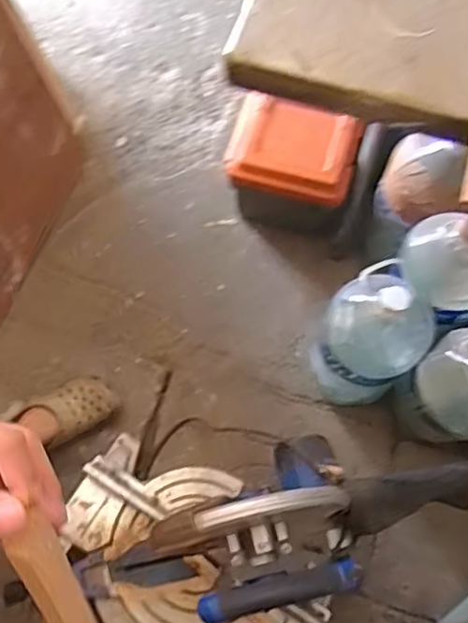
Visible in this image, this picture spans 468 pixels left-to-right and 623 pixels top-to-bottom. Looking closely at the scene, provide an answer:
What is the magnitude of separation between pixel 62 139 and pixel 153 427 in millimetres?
651

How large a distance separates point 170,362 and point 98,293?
22.1cm

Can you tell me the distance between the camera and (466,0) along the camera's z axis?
708 millimetres

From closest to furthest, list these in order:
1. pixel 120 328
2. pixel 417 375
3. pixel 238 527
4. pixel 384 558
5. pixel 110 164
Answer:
pixel 238 527, pixel 417 375, pixel 384 558, pixel 120 328, pixel 110 164

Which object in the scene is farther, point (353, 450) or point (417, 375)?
point (353, 450)

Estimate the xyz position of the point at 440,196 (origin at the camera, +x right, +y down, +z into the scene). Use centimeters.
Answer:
(35.0, -19.7, 114.7)

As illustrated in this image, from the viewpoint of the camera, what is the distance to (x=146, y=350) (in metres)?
1.35

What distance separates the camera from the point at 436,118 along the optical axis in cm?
67.4

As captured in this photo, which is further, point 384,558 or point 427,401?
point 384,558

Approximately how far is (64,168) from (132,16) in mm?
546

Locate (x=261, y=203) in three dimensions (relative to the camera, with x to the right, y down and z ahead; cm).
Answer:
(5.9, -23.9, 144.2)

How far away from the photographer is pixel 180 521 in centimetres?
83.2

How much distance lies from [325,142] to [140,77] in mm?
575

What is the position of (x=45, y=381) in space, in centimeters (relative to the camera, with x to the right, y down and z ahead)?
(-38.7, 14.2, 129.8)

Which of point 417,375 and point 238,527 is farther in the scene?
point 417,375

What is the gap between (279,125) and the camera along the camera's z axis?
4.313ft

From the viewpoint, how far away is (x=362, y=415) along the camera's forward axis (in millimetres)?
1323

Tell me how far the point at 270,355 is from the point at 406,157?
0.47 m

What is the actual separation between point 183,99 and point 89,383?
76.2 centimetres

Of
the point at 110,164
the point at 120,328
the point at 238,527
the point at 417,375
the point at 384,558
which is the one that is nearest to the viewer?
the point at 238,527

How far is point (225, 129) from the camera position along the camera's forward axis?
1.55 m

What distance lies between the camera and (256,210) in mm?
1450

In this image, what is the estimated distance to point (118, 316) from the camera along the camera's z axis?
1.37m
